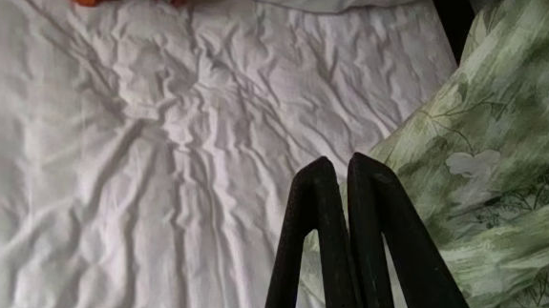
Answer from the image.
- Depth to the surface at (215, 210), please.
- Roughly 80.5 centimetres from the viewpoint.
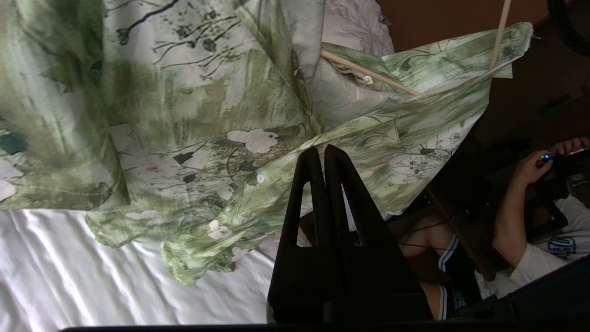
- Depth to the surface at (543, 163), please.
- Roughly 116.6 centimetres from the viewpoint.
